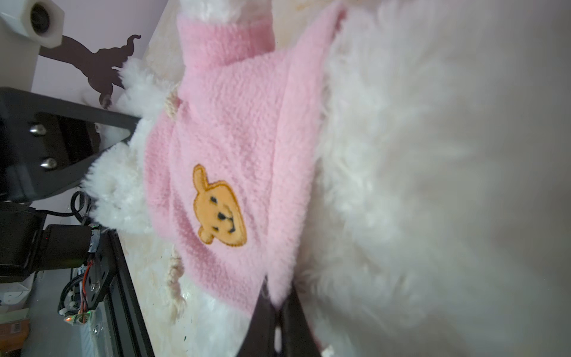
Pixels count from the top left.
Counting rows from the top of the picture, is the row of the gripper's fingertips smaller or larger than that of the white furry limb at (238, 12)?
larger
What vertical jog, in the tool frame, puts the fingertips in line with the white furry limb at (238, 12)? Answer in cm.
up: 10.5 cm
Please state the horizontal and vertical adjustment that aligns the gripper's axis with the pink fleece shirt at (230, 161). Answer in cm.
left: 1.9 cm, then up: 5.1 cm
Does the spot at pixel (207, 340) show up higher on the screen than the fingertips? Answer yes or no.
no
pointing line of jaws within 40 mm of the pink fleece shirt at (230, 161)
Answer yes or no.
no
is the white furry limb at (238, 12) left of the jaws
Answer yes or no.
yes
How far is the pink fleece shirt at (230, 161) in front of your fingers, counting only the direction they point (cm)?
1.7 cm
